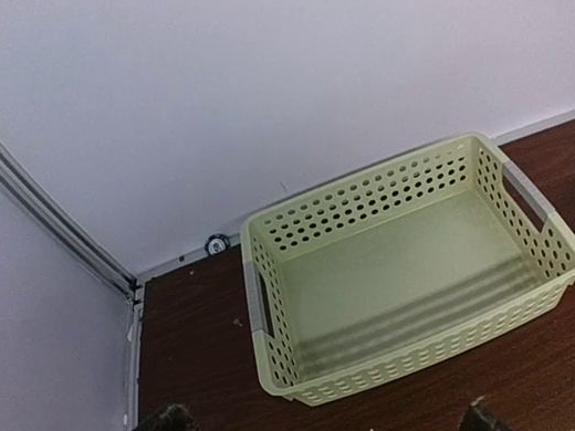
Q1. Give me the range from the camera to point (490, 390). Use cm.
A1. 27.3 centimetres

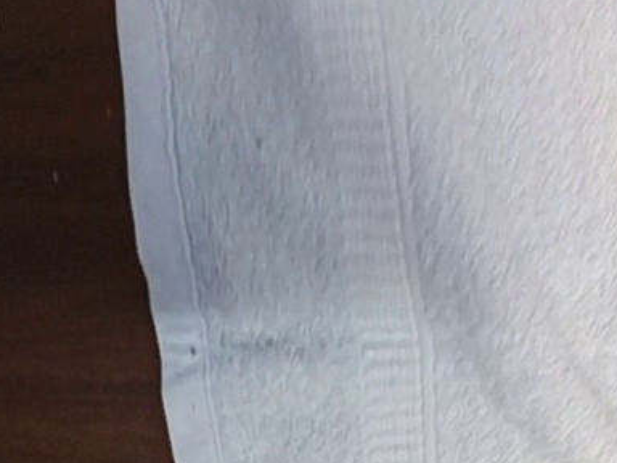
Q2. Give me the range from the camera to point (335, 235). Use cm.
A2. 15.9 centimetres

